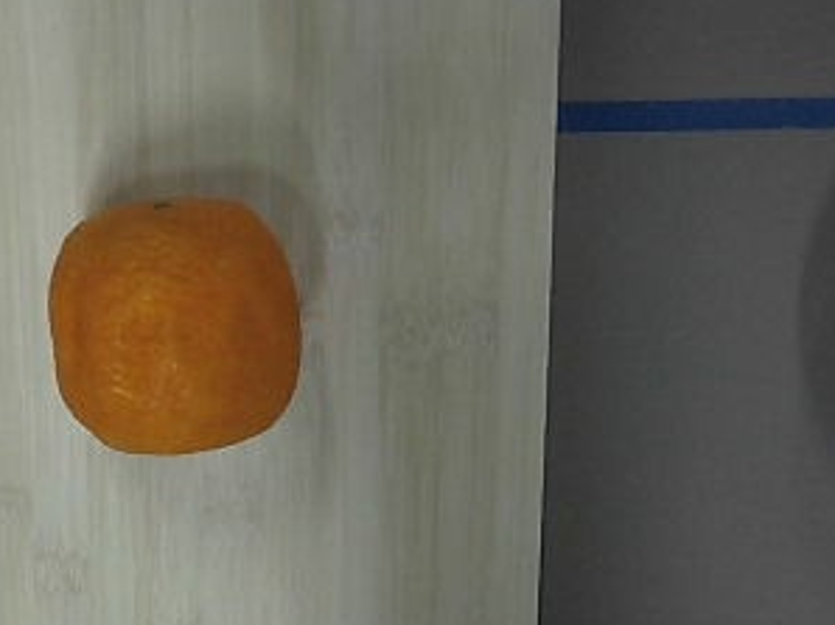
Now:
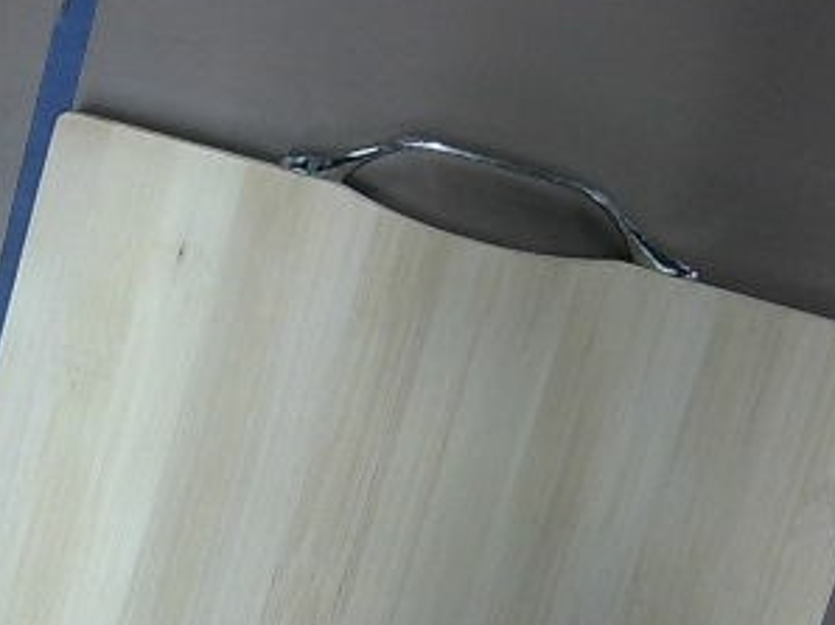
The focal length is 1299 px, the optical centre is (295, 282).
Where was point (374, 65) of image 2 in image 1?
out of view
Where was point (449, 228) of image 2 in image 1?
out of view
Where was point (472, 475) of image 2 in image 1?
[219, 34]
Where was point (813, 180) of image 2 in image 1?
out of view
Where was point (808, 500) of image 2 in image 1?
out of view
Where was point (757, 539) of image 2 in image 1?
[482, 18]
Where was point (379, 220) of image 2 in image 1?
out of view
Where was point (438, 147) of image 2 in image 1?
out of view
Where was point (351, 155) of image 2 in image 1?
out of view
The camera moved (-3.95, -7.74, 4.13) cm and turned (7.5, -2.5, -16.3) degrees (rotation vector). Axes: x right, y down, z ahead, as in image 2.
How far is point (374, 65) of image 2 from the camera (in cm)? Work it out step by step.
Same point in image 1: out of view, so can't triangulate
Estimated depth ≈ 36.2 cm
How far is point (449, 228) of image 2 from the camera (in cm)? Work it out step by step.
Same point in image 1: out of view, so can't triangulate
Estimated depth ≈ 36.5 cm
